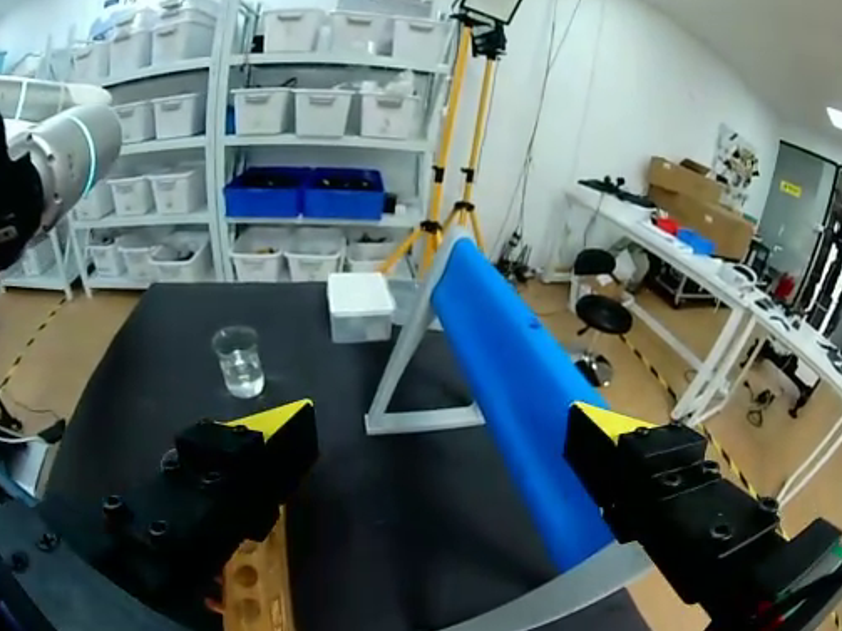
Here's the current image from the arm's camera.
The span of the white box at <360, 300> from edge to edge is 0.105 meters.
